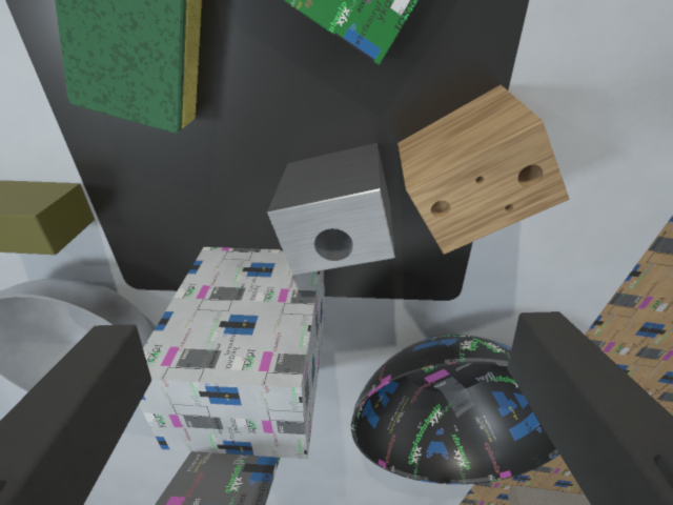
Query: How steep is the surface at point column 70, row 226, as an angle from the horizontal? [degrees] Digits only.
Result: 90
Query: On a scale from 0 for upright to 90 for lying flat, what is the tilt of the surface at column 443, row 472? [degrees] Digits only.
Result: 13
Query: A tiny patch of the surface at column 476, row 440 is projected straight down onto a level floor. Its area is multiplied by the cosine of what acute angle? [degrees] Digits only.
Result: 54
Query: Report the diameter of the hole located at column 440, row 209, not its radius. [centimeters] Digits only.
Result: 1.0
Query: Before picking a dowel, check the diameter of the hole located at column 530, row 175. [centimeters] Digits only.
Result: 1.1
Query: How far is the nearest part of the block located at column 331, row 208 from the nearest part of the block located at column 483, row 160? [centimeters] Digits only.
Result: 1.3
